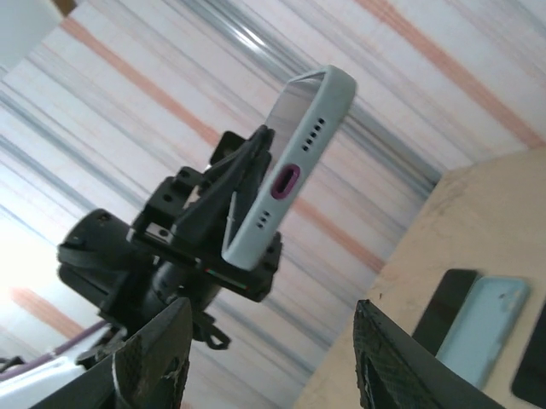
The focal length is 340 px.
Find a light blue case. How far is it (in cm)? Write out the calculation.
Position in the image: (482, 327)
Edge pixels: (458, 313), (507, 337)
Size in pixels = √((507 - 458)² + (337 - 313)²) = 55 px
Real size ≈ 7.3 cm
Distance from the camera = focal length · real size / size in pixels = 340 · 7.3 / 55 = 45.1 cm
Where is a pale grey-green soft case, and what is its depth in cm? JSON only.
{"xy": [300, 128], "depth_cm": 9.9}
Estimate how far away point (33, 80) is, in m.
0.75
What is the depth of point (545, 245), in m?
0.43
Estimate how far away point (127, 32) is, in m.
0.79
